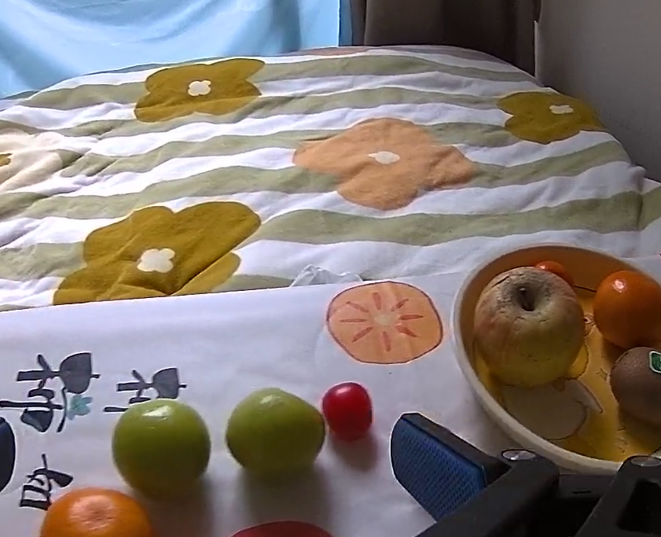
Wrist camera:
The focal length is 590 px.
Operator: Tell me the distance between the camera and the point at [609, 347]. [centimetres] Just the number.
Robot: 39.5
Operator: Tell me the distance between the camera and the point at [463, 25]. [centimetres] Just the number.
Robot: 152.1
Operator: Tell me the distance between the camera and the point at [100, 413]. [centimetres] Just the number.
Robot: 35.3
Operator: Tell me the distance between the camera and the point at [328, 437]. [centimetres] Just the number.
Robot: 34.6
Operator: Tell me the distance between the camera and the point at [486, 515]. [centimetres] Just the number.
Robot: 8.3
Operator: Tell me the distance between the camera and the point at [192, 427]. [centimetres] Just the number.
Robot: 30.3
